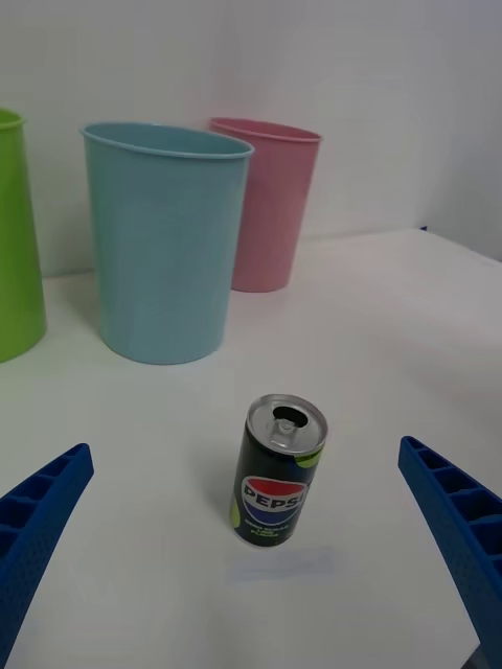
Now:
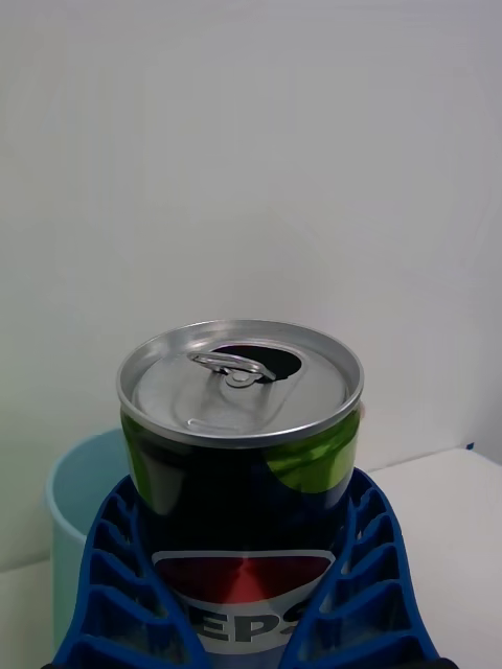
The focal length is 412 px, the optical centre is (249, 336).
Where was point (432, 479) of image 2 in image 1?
[386, 243]
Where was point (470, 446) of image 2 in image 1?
[423, 228]
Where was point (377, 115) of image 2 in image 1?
out of view
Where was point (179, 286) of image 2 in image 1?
[159, 14]
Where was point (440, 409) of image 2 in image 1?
[399, 183]
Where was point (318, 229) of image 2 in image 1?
out of view
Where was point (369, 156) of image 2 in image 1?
out of view
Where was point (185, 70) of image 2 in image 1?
out of view
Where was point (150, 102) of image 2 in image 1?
out of view
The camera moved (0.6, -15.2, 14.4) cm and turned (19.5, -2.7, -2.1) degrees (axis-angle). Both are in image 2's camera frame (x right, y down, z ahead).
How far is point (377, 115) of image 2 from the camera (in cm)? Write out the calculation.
Match in image 1: out of view, so can't triangulate
Depth by eye: about 51.8 cm
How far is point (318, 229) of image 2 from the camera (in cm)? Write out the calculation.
Match in image 1: out of view, so can't triangulate
Depth by eye: about 53.1 cm
